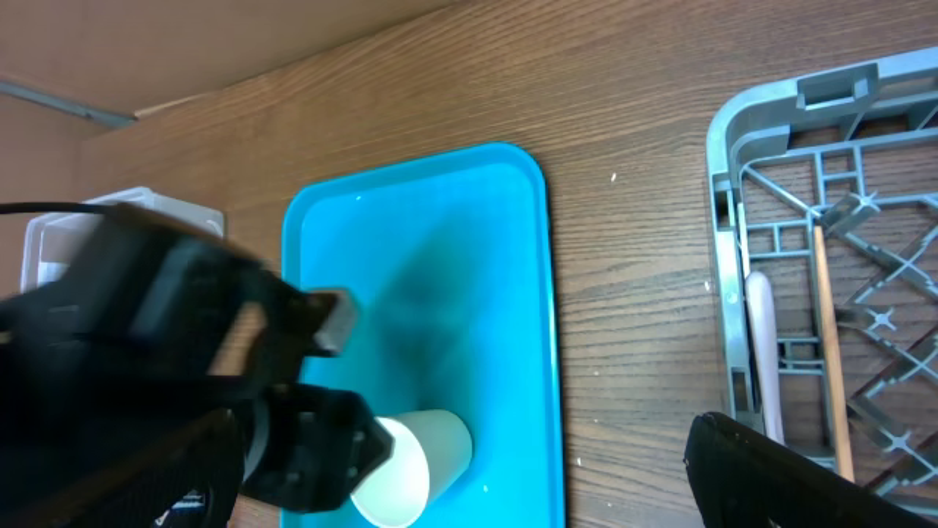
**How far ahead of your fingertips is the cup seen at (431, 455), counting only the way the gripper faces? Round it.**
Around 17 centimeters

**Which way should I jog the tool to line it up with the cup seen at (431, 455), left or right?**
Left

